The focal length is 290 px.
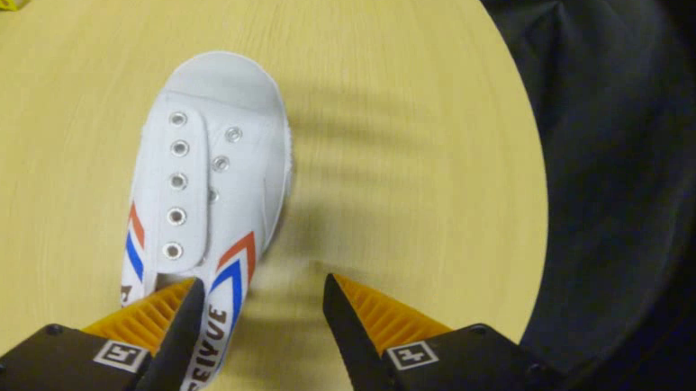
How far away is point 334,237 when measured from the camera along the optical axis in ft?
0.586

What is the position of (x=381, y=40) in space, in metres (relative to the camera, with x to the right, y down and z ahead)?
(0.040, -0.159, 0.231)

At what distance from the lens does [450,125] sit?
0.237 m

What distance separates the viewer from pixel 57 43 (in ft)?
0.399

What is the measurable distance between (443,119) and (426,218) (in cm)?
10.0

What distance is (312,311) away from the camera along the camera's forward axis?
6.46 inches

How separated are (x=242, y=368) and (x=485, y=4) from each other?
0.800 meters

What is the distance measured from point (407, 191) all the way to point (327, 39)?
0.513 feet

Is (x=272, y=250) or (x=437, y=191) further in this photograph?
(x=437, y=191)

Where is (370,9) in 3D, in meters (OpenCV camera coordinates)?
(0.037, -0.212, 0.238)

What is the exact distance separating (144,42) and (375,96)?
196 millimetres

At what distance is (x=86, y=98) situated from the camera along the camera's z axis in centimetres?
13.3

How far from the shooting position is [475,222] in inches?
8.89

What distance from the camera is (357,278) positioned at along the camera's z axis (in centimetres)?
17.9

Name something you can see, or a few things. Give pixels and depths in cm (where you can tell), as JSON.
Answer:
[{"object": "white canvas shoe", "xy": [207, 188]}, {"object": "wooden table", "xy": [410, 170], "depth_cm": 21.0}]

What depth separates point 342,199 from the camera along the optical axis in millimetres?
186
